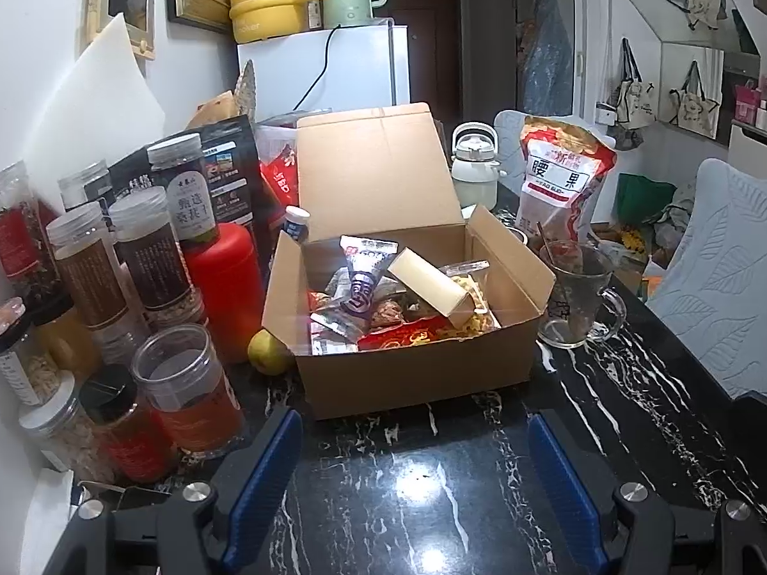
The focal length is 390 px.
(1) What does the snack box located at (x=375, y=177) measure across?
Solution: 0.278m
